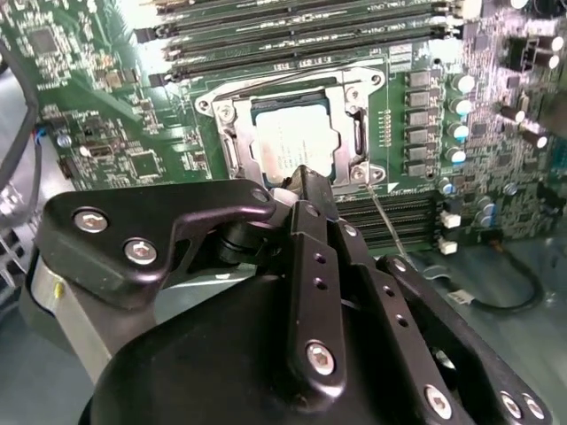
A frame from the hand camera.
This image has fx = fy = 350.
The distance between the lens and the spot at 493,37 is 7 in.
Between the motherboard seen at 89,71 and the spot at 423,15, the distance is 7 in.
The motherboard seen at 89,71 appears at a camera distance of 7 in.
distance from the spot at 301,282 to the spot at 459,131 is roughly 6 in
The estimated distance from the spot at 552,264 to the spot at 506,276 is 1 in.
The camera is separated from the spot at 301,282 by 3 in.
In this image, the depth of the spot at 552,264 is roughly 8 in.
